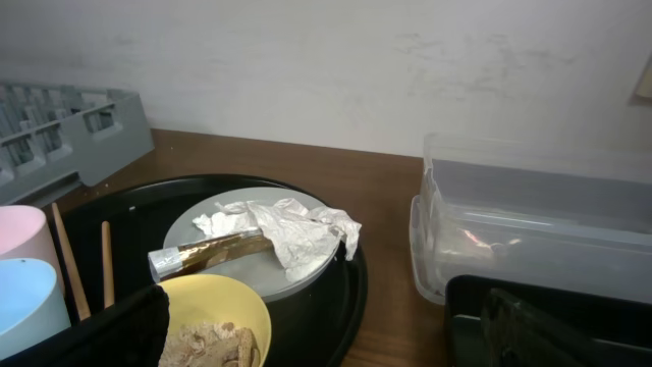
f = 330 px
Which sideways direction, as seen in the image, moves the gripper toward the bowl seen at [245, 300]?
left

As seen in the frame, on which horizontal side of the napkins seen at [295, 234] are the fingertips?
right

Tell me whether the bowl seen at [245, 300] needs to go down or up in the image to reach the napkins seen at [295, 234].
up

